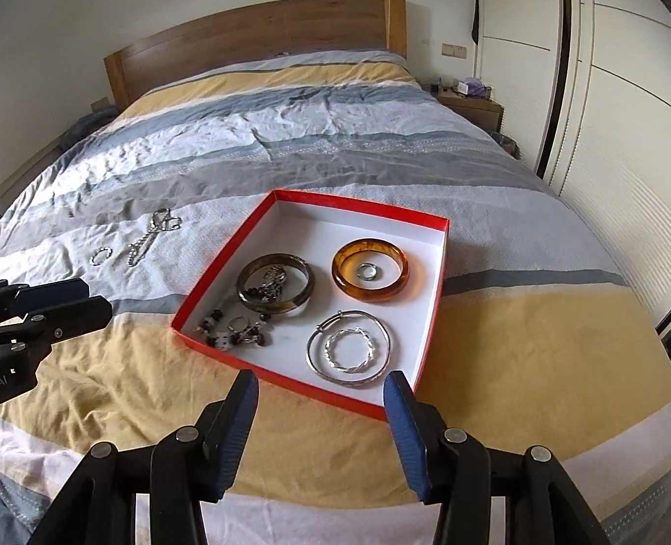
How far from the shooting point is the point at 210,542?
0.128m

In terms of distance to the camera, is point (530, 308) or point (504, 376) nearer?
point (504, 376)

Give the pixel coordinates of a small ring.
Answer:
(367,272)

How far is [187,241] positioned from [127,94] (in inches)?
76.05

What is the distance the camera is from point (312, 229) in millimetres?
347

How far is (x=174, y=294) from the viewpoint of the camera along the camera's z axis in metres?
0.292

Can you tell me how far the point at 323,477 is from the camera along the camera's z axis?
6.66 inches

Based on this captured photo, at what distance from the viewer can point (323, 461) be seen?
179 mm

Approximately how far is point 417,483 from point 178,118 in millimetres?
1235

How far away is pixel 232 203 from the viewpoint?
40.7 centimetres

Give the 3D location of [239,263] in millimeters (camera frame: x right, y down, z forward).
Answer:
(-101, -10, 307)

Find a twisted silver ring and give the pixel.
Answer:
(349, 350)

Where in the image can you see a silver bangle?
[317, 357]

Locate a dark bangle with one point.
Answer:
(245, 291)

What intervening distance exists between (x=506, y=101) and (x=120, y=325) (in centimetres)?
187.9

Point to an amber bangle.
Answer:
[370, 296]

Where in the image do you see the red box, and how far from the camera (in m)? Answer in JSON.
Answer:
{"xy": [212, 284], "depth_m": 0.275}

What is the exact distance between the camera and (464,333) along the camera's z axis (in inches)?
9.49

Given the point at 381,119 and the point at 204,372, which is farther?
the point at 381,119

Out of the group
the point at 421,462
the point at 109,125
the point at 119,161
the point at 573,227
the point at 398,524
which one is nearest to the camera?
the point at 421,462

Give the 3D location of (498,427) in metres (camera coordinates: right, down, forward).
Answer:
(0.126, 0.113, 0.182)

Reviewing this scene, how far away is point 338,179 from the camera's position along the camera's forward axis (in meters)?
0.429

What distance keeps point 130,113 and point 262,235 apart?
145.6 centimetres
